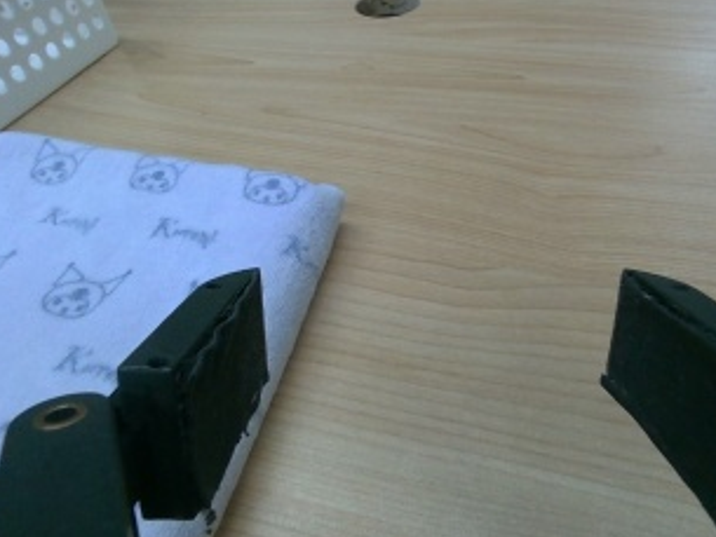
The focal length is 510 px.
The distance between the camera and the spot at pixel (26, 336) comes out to 17.2cm.
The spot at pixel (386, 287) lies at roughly 19.7cm from the camera.
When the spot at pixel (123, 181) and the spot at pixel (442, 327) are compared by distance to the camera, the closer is the spot at pixel (442, 327).
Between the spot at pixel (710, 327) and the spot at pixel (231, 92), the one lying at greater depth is the spot at pixel (231, 92).
